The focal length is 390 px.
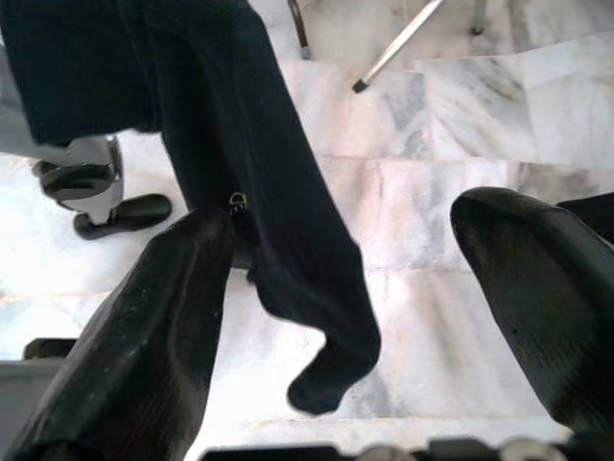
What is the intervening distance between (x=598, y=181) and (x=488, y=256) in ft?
3.916

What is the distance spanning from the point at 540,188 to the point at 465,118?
0.857ft

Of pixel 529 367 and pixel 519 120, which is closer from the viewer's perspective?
pixel 529 367

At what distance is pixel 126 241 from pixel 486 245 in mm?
820

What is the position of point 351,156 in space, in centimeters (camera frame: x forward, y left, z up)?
(93.0, -10.3, 16.6)

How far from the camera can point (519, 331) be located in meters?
0.078

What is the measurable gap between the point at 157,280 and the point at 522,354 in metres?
0.071

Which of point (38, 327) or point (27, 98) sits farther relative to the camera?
point (38, 327)

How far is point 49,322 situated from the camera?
73.4 cm

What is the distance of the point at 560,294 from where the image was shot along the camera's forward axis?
0.212 feet

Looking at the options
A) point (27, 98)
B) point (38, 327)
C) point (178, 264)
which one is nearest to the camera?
point (178, 264)

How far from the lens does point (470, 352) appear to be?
2.795 ft

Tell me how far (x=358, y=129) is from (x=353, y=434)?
26.72 inches

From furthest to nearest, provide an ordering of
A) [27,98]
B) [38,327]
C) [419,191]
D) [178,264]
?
[419,191], [38,327], [27,98], [178,264]

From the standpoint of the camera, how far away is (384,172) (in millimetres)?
931

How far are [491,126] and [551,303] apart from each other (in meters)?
1.076

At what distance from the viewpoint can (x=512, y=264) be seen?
7.8 cm

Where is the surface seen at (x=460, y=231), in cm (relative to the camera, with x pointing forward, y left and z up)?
(10.2, -4.0, -0.2)

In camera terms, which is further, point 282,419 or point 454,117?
point 454,117

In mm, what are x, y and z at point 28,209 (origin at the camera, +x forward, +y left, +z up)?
(785, 572, 32)

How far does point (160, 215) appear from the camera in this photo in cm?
78.2

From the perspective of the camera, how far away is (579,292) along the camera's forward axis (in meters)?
0.061

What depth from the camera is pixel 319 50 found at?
987 mm
